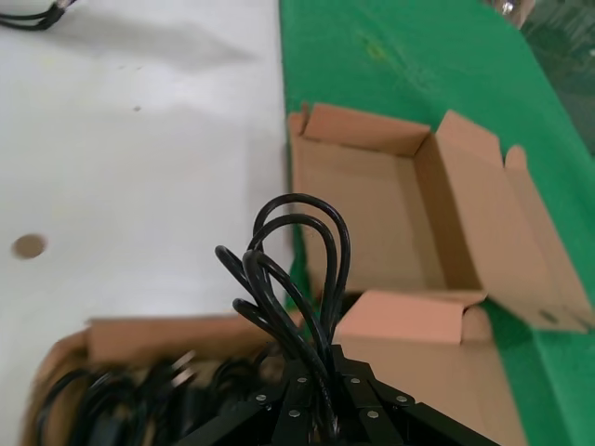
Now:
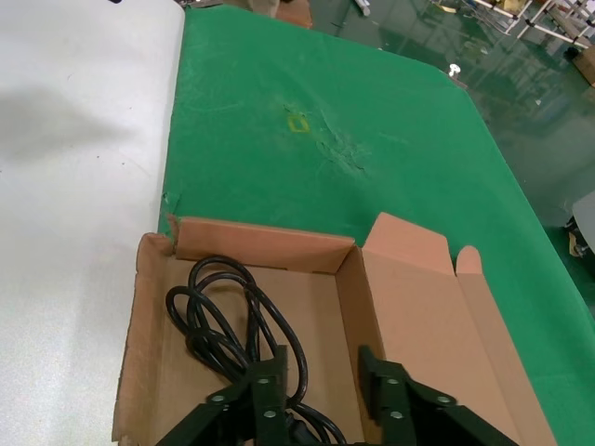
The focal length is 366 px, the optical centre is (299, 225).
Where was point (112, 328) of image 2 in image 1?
[268, 177]
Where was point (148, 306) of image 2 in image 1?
[297, 158]
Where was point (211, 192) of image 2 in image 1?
[319, 98]
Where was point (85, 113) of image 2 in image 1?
[223, 41]
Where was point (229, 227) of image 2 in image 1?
[344, 111]
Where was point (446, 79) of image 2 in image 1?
[499, 18]
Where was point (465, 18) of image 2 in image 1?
out of view
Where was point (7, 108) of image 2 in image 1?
[173, 37]
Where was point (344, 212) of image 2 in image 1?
[416, 117]
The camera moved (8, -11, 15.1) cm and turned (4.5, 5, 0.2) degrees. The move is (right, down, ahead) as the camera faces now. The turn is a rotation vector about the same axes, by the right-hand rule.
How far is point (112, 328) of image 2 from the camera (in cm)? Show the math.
Same point in image 1: (268, 177)
Lens distortion: small
Corrected for the turn = (268, 177) rotated by (-4.5, -5, -0.2) degrees = (236, 206)
Disparity in x = 236 - 112 = 124 px
Pixels from centre = 236 - 299 = -63 px
Depth = (focal length · move right - pixels from centre · move ahead) / disparity = (366 · 8 - (-63) · 15.1) / 124 = (2928 - (-951.3)) / 124 = 3879.3 / 124 = 31.3 cm
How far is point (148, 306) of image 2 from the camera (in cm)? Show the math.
Same point in image 1: (297, 158)
Lens distortion: small
Corrected for the turn = (297, 158) rotated by (-4.5, -5, -0.2) degrees = (265, 187)
Disparity in y = 187 - 306 = -119 px
Pixels from centre = 187 - 225 = -38 px
Depth = (focal length · move down - pixels from centre · move ahead) / disparity = (366 · (-11) - (-38) · 15.1) / (-119) = (-4026 - (-573.8)) / (-119) = -3452.2 / (-119) = 29.0 cm
